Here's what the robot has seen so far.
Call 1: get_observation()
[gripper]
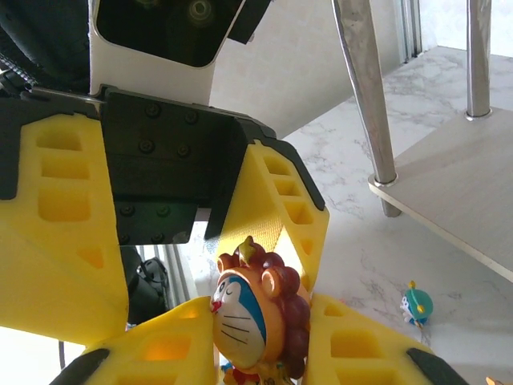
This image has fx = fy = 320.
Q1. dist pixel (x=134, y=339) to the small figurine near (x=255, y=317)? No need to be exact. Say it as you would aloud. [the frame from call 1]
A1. Twenty-seven millimetres.

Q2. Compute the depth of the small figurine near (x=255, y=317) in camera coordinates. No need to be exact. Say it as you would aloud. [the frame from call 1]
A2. Seventy-three millimetres.

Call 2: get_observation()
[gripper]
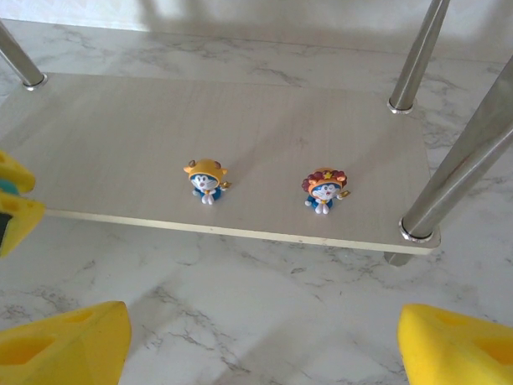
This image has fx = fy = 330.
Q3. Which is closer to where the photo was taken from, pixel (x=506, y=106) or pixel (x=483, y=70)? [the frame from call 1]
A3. Pixel (x=483, y=70).

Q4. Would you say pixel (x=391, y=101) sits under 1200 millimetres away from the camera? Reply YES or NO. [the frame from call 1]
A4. YES.

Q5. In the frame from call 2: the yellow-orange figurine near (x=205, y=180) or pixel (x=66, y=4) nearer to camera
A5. The yellow-orange figurine near (x=205, y=180).

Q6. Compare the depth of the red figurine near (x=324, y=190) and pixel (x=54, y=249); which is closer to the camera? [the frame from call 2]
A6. The red figurine near (x=324, y=190).

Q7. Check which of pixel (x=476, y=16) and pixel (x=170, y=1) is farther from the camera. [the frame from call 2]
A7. Pixel (x=170, y=1).

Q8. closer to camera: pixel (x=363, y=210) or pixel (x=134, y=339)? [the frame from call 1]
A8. Pixel (x=134, y=339).

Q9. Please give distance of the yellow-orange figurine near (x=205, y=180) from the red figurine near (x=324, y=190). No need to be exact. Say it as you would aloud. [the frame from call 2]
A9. One hundred three millimetres.

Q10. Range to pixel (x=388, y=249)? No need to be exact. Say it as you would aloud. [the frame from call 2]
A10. Two hundred ninety-four millimetres.

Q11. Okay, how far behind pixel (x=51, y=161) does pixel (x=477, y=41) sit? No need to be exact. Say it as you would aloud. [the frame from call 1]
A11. Two hundred seventy-nine millimetres.

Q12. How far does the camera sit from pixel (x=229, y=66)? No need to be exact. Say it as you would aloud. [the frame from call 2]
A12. Five hundred thirty-two millimetres.

